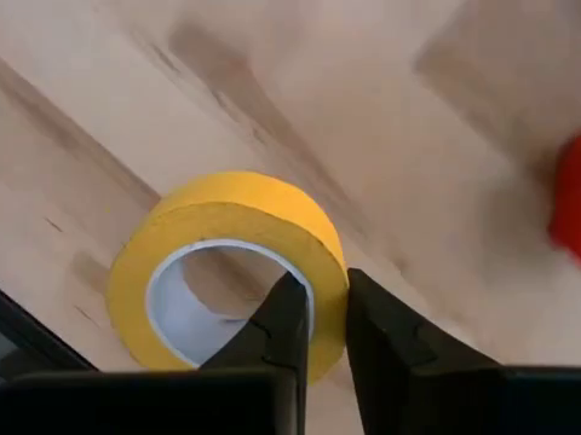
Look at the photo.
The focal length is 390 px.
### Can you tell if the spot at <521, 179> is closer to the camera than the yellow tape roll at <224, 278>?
Yes

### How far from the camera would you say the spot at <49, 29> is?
About 0.137m.

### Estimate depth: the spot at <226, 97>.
0.132m or so.

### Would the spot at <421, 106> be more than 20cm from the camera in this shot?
No

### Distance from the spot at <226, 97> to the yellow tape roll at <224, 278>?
Around 0.069m.

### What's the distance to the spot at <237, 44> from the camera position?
The spot at <237, 44> sits about 0.126m away.

